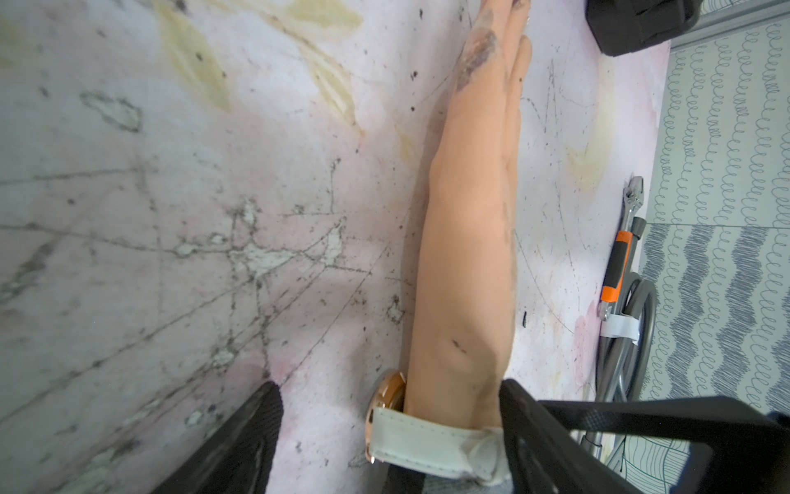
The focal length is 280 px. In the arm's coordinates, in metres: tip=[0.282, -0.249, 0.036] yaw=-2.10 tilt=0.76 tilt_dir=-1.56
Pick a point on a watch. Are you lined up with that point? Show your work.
Watch: at (427, 444)
Spot straight below the gripper: (350, 365)
Gap right in the picture ≈ 0.013 m
Gap up in the picture ≈ -0.020 m
Picture right, in the arm's axes = (cos(yaw), sin(yaw)) = (cos(-2.10), sin(-2.10)) = (-0.505, -0.863)
Picture up, in the arm's axes = (-sin(yaw), cos(yaw)) = (0.863, -0.505)
Move = gap right · picture right + gap up · picture up = 0.013 · (-0.505, -0.863) + (-0.020) · (0.863, -0.505) = (-0.024, -0.001) m
Goal = tip + move = (0.282, -0.249) + (-0.024, -0.001) = (0.258, -0.250) m
Length of the move = √((-0.024)² + (-0.001)²) = 0.024 m
Lined up (within 0.02 m)? 0.024 ≥ 0.02, so no
